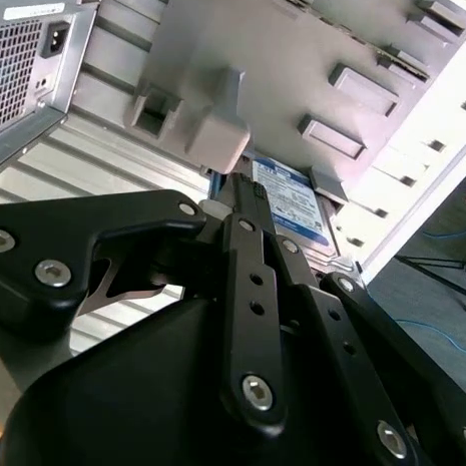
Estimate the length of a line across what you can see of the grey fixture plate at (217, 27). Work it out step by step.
Actual size ≈ 22.5 cm
Edge pixels: (152, 50), (425, 90)
Size in pixels = √((425 − 152)² + (90 − 50)²) = 276 px
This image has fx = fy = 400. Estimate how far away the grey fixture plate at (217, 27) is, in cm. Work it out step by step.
Depth = focal length × actual size ÷ size in pixels = 400 × 22.5 ÷ 276 = 32.6 cm
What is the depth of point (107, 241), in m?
0.091
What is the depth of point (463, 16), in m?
0.276
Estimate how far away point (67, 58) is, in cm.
32.1
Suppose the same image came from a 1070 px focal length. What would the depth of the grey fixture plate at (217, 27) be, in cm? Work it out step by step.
Depth = focal length × actual size ÷ size in pixels = 1070 × 22.5 ÷ 276 = 87.2 cm
